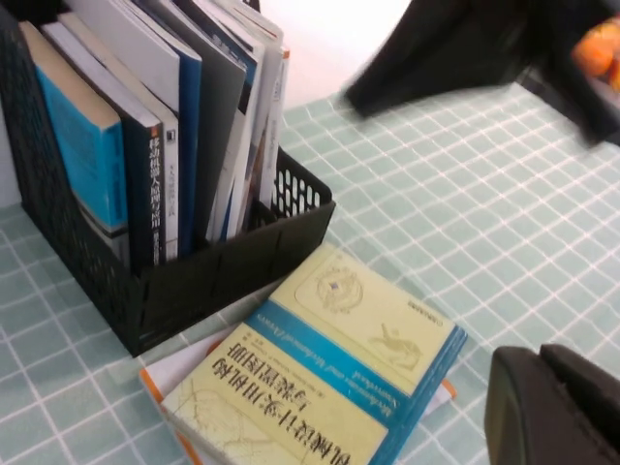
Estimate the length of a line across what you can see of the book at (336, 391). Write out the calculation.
Actual size ~ 19.1 cm
Opposite edges: (236, 328), (407, 436)
Size in the image = sqrt((407 - 236)**2 + (436 - 328)**2) = 202 px
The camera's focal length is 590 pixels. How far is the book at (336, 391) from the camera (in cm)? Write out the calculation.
Depth = focal length * actual size / size in the image = 590 * 19.1 / 202 = 55.8 cm
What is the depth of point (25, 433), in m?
0.512
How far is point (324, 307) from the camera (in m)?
0.619
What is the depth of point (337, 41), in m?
0.901
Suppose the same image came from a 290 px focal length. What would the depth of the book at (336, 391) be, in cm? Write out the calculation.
Depth = focal length * actual size / size in the image = 290 * 19.1 / 202 = 27.4 cm
